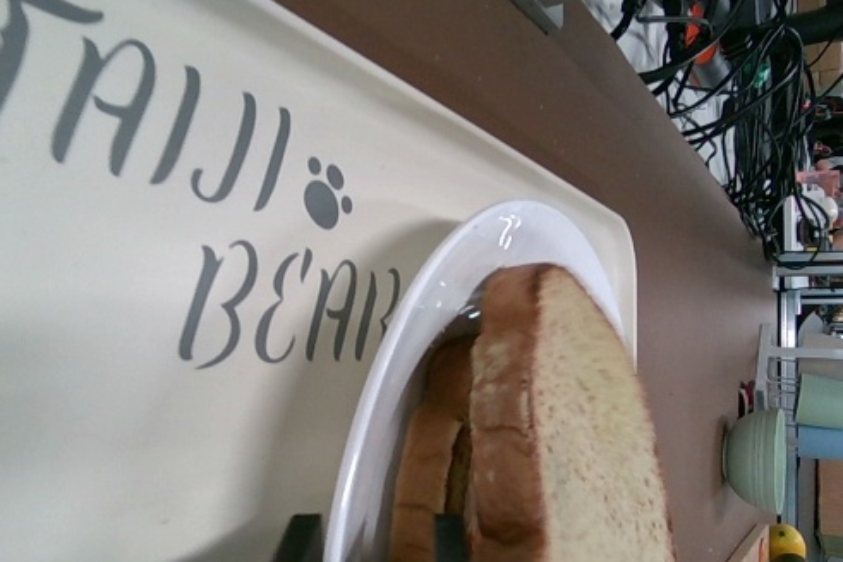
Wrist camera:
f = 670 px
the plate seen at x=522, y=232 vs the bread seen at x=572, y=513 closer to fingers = bread
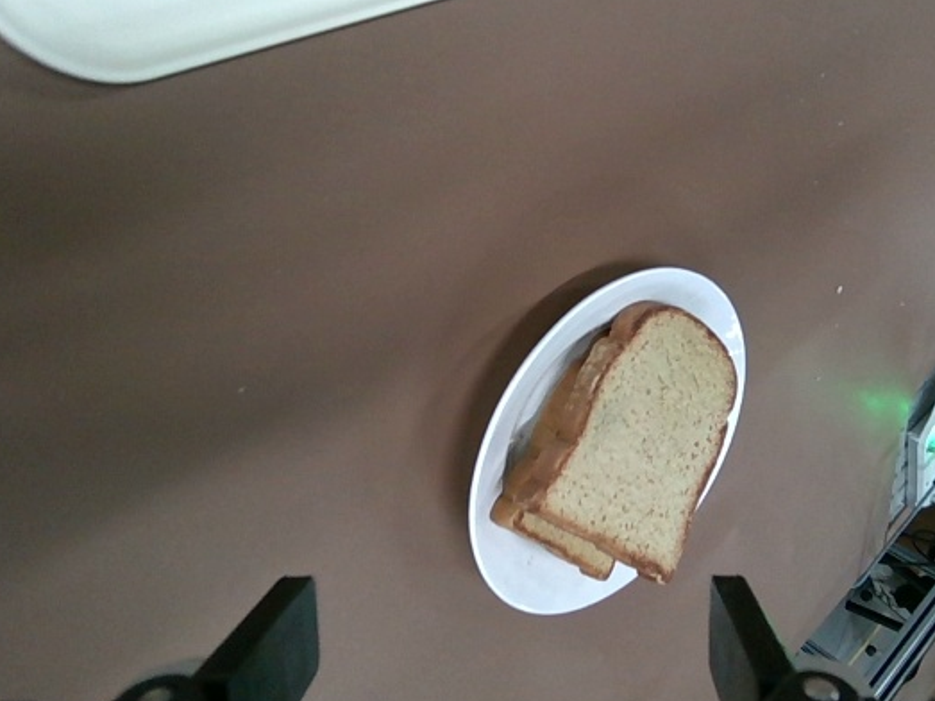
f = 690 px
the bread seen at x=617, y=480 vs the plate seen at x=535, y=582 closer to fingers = bread
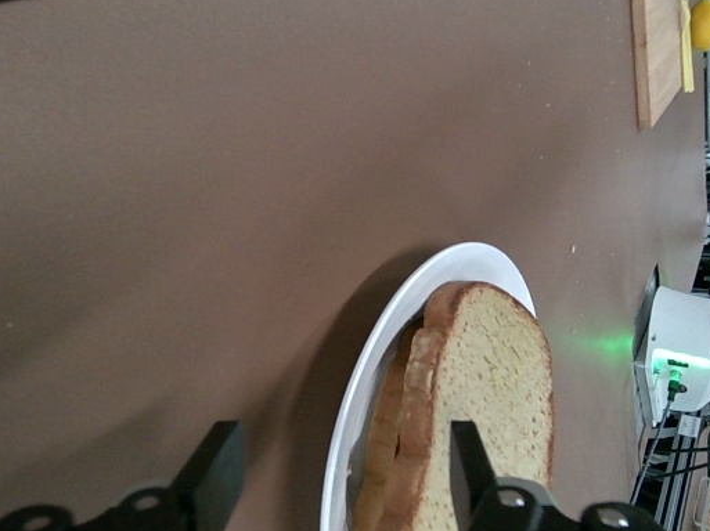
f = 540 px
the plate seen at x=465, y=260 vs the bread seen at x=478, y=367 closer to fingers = bread
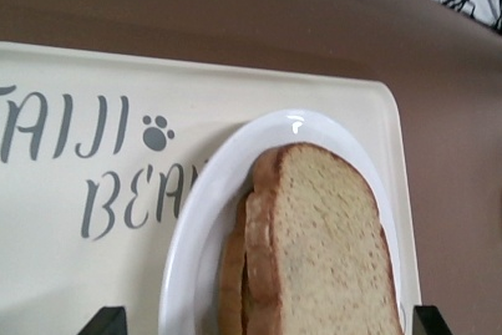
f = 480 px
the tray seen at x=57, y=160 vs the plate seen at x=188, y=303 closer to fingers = plate
